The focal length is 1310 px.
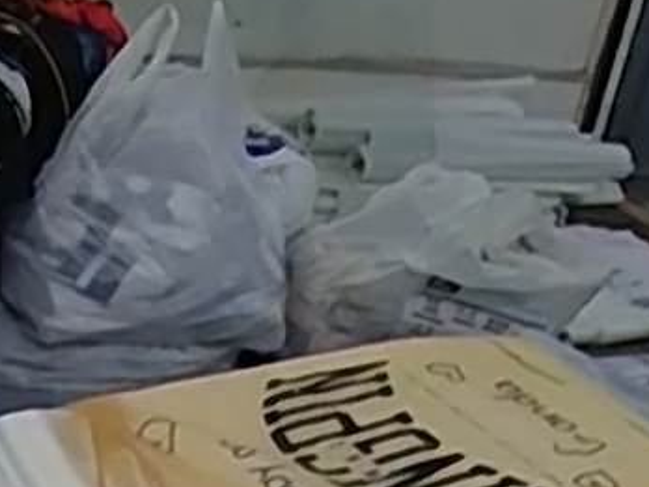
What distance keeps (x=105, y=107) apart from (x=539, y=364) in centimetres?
117.4

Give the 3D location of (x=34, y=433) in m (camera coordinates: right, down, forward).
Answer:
(-0.157, 0.103, 0.699)

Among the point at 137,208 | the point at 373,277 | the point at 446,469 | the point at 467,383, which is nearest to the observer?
the point at 446,469

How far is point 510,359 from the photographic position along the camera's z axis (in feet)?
2.84

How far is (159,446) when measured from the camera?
697 millimetres

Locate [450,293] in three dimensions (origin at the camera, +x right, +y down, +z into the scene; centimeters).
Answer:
(19.6, 7.9, 205.2)

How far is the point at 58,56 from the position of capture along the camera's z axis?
1885mm

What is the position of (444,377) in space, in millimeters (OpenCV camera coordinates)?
(74, 83, 811)

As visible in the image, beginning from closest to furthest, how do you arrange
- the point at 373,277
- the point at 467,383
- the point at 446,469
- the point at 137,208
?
the point at 446,469 → the point at 467,383 → the point at 137,208 → the point at 373,277

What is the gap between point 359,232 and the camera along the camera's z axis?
6.867ft

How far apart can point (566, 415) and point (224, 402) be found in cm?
20.8

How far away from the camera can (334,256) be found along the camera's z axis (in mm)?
2072

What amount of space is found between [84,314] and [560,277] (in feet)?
2.62

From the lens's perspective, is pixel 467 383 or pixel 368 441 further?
pixel 467 383

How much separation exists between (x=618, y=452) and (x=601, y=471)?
31mm

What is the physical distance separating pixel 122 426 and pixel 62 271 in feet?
3.67

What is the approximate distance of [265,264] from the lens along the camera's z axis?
1.93m

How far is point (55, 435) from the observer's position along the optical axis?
2.300 feet

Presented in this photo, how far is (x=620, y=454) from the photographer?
74.6cm

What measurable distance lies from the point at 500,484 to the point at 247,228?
120.4cm

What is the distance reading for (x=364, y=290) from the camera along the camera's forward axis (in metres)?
2.02
